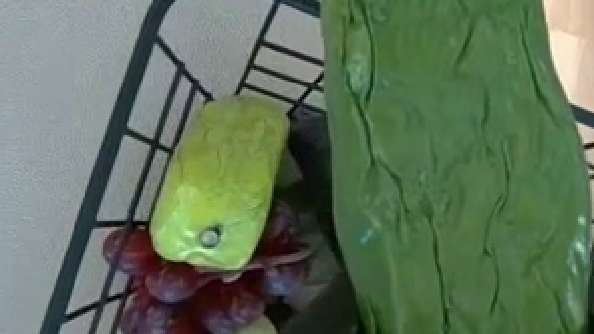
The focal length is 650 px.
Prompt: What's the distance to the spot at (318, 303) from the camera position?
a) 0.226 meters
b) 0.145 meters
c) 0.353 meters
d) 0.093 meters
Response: d) 0.093 meters

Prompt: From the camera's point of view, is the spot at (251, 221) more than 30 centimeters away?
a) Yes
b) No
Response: b) No

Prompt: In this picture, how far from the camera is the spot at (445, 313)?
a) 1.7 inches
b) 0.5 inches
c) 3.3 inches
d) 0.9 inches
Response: c) 3.3 inches

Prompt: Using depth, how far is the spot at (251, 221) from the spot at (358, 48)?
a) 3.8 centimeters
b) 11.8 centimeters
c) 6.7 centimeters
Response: b) 11.8 centimeters

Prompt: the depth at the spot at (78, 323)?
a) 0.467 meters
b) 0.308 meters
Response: b) 0.308 meters

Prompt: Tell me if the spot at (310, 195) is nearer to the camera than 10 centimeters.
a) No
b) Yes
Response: a) No

